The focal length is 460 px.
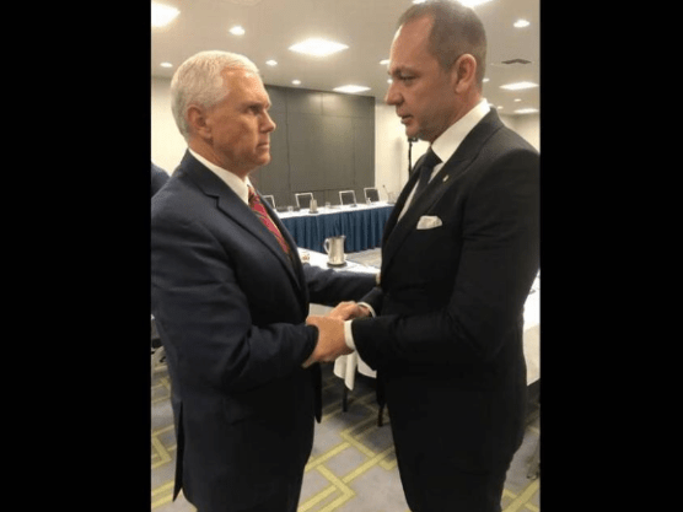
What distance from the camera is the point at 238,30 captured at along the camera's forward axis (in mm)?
5675

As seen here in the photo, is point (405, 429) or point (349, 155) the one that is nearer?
point (405, 429)

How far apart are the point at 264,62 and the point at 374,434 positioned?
655cm

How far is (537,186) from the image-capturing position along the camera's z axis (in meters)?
0.93

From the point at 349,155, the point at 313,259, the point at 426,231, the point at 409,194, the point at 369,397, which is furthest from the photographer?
the point at 349,155

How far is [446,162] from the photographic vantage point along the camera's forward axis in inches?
41.4

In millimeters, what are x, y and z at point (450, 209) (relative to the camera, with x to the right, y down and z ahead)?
(226, -97, 971)

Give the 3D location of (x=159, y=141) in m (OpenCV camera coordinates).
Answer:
(-3.70, -2.32, 9.24)

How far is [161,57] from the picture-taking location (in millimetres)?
6992

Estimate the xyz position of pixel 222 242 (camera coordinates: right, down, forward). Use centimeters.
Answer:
(-26, -3, 102)

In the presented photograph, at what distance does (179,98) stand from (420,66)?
59cm

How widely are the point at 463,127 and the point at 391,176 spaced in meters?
12.6

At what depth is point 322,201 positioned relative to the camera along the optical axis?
1157cm

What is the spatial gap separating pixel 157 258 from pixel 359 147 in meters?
11.6

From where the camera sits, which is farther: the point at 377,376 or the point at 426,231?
the point at 377,376

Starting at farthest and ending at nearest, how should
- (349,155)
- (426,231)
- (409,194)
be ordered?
1. (349,155)
2. (409,194)
3. (426,231)

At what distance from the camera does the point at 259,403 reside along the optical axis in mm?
1143

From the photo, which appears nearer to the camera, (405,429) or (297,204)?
(405,429)

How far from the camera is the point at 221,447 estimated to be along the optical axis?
1.12 m

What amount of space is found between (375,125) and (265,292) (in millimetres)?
12300

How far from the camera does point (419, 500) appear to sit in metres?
1.17

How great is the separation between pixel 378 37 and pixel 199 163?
19.0 feet

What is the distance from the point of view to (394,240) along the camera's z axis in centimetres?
107
